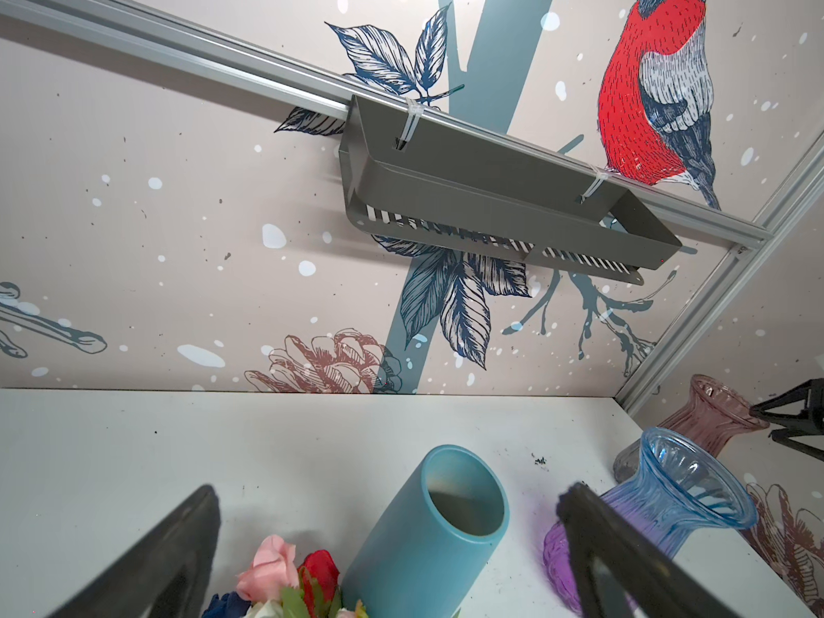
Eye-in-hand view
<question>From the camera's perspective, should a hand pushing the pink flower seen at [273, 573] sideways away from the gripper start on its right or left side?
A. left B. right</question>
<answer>B</answer>
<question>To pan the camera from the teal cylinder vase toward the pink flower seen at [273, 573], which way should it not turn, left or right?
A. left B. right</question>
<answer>B</answer>
